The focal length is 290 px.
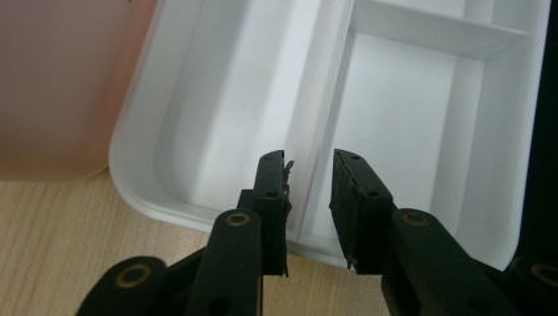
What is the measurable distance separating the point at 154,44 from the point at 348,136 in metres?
0.095

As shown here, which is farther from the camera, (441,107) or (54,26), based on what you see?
(441,107)

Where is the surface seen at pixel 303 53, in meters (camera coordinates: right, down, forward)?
(0.012, -0.053, 0.145)

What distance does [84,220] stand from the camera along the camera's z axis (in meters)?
0.134

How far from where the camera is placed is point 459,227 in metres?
0.134

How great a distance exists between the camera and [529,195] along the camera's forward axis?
0.137 meters

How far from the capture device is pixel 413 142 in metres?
0.139

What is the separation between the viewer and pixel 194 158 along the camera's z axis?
137mm

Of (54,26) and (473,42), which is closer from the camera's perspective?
(54,26)

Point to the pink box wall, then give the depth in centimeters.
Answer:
(59, 86), 9.1 centimeters

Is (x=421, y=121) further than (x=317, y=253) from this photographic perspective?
Yes

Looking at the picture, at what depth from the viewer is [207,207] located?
0.133 metres

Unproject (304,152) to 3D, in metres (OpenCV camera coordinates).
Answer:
(0.012, -0.003, 0.133)

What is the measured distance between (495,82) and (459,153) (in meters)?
0.038

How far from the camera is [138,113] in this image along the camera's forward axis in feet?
0.381

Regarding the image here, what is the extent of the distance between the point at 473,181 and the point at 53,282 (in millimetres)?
202

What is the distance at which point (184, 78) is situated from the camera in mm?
142

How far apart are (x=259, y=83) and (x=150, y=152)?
61mm
